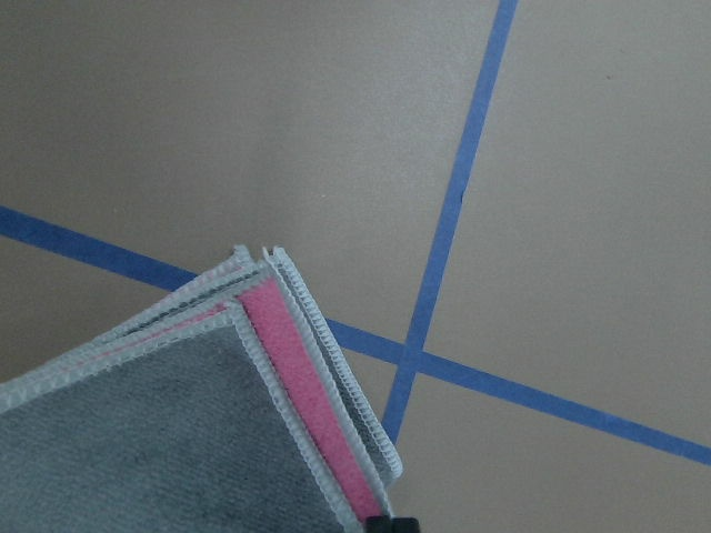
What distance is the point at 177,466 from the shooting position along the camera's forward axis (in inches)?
7.45

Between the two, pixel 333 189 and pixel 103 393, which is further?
pixel 333 189

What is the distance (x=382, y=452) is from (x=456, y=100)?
6.85 inches

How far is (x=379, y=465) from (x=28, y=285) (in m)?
0.162

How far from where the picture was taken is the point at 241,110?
22.2 centimetres

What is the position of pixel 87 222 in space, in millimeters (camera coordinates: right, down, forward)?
(-104, -18, 200)

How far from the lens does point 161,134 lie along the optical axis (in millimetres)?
211

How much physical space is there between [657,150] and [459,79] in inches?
5.31

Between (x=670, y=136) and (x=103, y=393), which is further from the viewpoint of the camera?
(x=670, y=136)

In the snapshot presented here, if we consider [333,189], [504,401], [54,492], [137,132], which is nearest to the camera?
[54,492]

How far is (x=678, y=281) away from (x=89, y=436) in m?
0.314

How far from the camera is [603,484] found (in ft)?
0.912

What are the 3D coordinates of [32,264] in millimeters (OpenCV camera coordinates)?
(-122, -1, 194)

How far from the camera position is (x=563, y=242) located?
0.277 m

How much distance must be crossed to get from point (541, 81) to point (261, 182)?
0.164 metres

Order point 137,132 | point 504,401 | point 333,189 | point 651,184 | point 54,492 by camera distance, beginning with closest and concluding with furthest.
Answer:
point 54,492, point 137,132, point 333,189, point 504,401, point 651,184

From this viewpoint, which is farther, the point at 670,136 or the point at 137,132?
the point at 670,136

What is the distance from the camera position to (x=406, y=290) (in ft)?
0.802

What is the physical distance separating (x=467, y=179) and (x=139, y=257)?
157mm

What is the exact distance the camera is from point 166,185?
21.1 cm

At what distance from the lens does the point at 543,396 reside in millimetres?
267

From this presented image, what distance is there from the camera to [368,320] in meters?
0.237

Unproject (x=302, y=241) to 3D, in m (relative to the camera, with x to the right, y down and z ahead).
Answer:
(-0.023, -0.012, 0.229)
